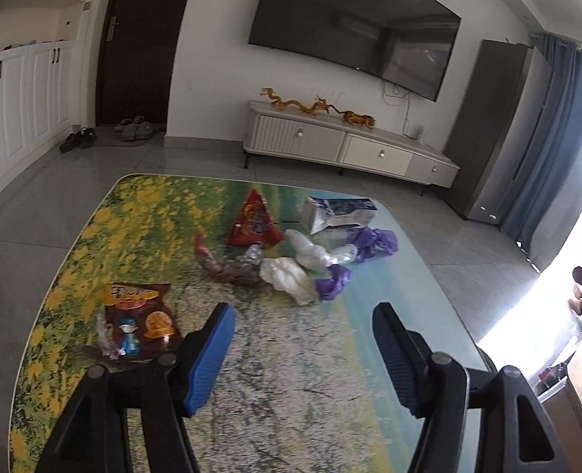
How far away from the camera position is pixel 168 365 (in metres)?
0.068

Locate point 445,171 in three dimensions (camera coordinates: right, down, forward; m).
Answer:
(1.326, -0.563, 1.941)

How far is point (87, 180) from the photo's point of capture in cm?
120.2

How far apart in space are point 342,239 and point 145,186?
14.70 inches

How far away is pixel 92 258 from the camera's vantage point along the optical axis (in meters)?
0.277

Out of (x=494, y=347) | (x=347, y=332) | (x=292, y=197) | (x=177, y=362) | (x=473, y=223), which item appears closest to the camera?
(x=177, y=362)

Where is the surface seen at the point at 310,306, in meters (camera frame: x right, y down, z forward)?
(0.023, 0.084, 0.307)

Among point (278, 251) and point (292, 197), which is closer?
point (278, 251)

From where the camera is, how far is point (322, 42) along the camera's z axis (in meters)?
1.398

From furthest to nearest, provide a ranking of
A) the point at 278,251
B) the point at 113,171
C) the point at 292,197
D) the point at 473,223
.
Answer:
the point at 473,223 > the point at 113,171 > the point at 292,197 > the point at 278,251

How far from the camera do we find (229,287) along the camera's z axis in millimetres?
303

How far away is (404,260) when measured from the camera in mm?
423

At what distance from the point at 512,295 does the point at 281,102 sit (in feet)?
6.495

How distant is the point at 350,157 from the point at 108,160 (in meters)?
1.700

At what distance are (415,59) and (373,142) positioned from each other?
82.9 cm

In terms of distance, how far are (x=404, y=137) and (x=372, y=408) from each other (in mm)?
2206

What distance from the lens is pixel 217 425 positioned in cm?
17.4

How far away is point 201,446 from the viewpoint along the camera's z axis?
6.10 inches

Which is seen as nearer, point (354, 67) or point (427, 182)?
point (354, 67)

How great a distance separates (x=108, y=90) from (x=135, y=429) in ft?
9.128

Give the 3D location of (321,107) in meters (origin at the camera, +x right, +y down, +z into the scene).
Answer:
(0.207, -0.893, 1.660)

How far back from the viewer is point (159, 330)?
0.217m

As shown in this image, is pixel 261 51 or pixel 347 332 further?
pixel 261 51
